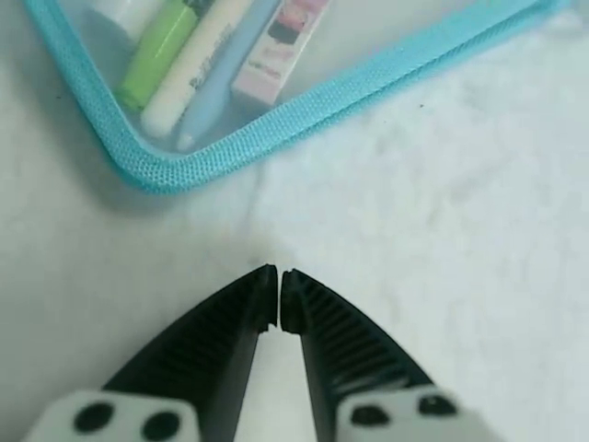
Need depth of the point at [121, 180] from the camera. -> Maybe 145 mm.
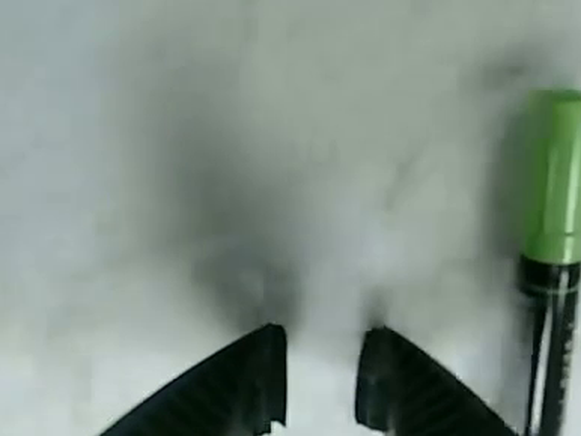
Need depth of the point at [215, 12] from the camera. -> Maybe 104 mm.
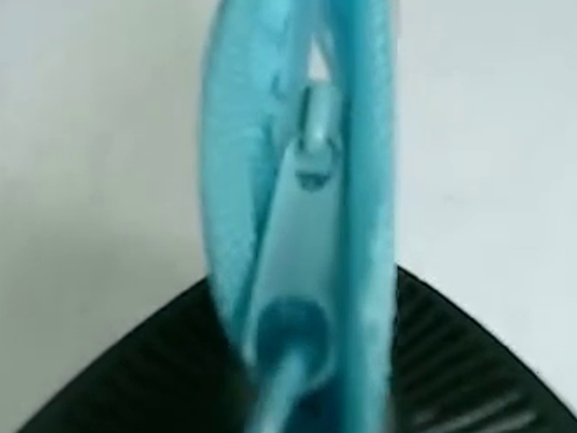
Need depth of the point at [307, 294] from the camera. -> Maybe 113 mm.
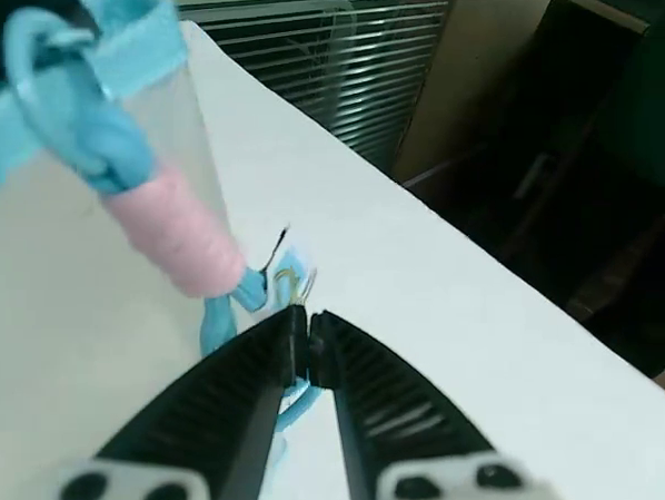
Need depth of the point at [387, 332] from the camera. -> Maybe 325 mm.
